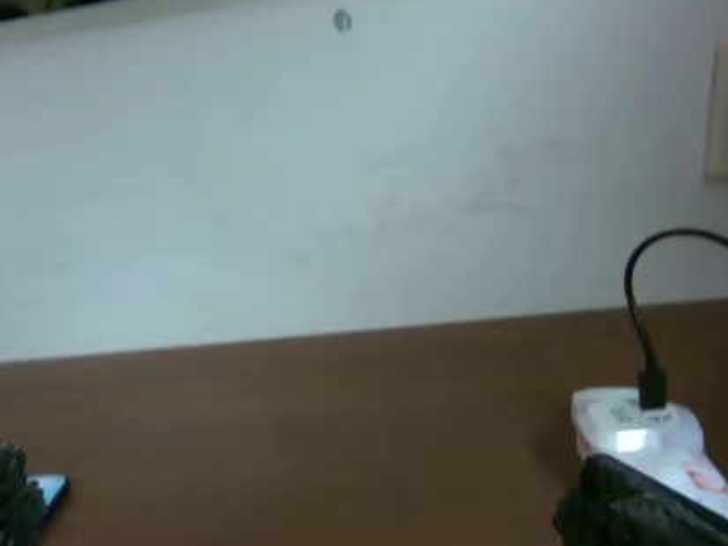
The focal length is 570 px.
- distance from the surface at (x=460, y=111) to the surface at (x=464, y=6)?
- 10 centimetres
- Estimate depth: the surface at (x=610, y=217).
- 62 centimetres
- From this vantage point, how far off is the surface at (x=547, y=349)?
- 59 centimetres
- Measure the straight-line distance from the surface at (x=610, y=217) to the surface at (x=667, y=27).
- 19 centimetres
